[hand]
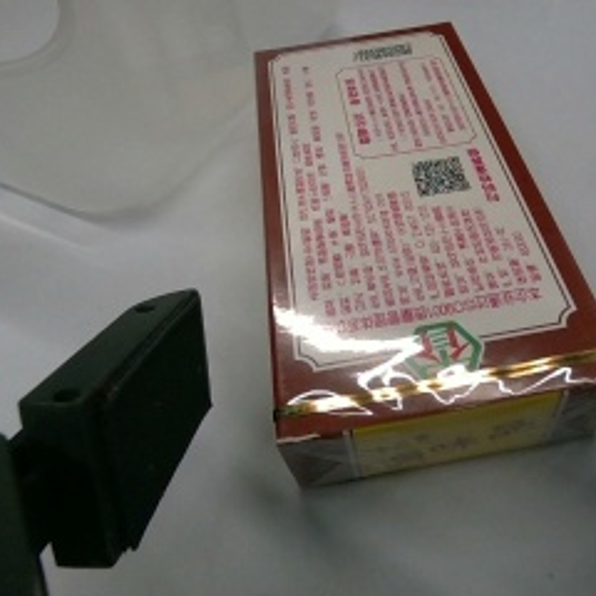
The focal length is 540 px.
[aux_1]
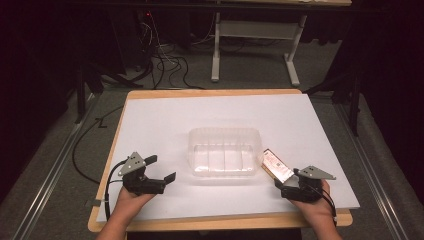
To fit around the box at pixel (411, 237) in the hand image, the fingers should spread 6 centimetres.
